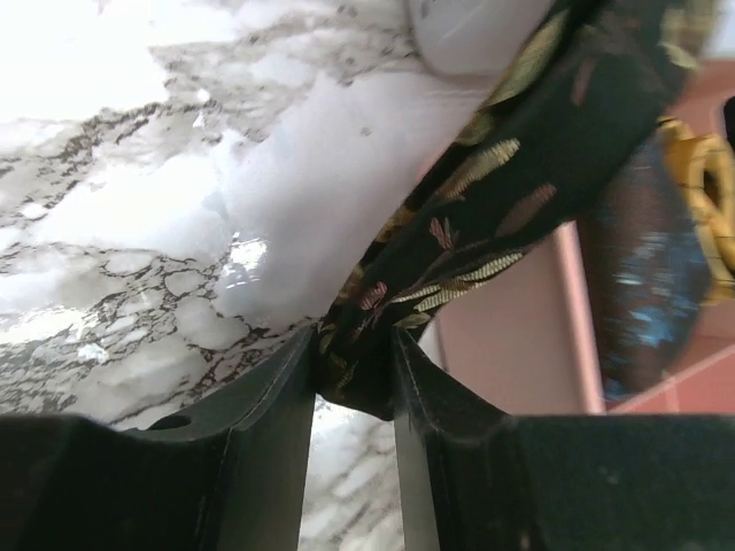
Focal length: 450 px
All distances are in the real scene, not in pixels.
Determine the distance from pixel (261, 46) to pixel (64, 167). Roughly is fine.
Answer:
about 8 cm
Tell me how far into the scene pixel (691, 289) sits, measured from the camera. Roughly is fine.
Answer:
about 12 cm
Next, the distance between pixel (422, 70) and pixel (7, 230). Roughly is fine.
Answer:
about 17 cm
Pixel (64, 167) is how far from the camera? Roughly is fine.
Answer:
about 14 cm
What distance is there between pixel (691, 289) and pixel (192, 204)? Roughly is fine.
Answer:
about 16 cm
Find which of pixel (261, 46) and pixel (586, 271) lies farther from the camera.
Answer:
pixel (261, 46)
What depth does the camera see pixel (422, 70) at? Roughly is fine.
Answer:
about 20 cm
